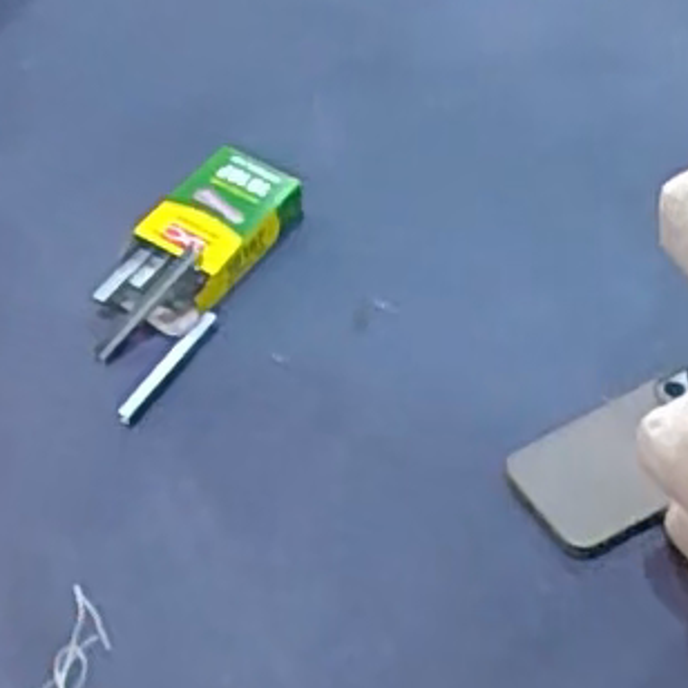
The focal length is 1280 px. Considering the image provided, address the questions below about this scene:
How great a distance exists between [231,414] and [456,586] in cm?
18.6

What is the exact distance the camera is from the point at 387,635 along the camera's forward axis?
78.1 cm

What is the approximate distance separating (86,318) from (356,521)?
0.827 ft

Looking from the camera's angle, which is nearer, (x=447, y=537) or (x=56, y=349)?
(x=447, y=537)

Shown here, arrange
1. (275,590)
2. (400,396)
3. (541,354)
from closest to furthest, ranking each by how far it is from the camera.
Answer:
(275,590), (400,396), (541,354)

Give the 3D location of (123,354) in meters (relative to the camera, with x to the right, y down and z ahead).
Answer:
(-0.155, 0.007, 0.900)

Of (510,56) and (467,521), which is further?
(510,56)

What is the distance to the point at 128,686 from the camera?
75.8cm

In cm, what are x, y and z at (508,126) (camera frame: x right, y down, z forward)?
(14.0, -18.6, 109.7)

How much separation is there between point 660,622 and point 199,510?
0.281 meters

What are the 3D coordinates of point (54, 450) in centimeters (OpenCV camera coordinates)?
(-19.5, 7.2, 86.0)

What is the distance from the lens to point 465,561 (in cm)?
80.6

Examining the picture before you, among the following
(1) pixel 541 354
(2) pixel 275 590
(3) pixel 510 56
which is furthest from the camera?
(3) pixel 510 56

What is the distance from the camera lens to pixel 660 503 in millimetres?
792

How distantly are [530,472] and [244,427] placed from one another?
0.616ft

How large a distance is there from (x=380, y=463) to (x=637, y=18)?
0.504 m

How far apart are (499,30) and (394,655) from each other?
614mm

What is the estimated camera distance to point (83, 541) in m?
0.811

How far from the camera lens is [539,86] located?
1118 mm

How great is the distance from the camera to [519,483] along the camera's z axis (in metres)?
0.824

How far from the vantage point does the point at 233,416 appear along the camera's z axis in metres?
0.866

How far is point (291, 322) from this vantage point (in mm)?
914

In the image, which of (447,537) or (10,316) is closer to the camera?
(447,537)
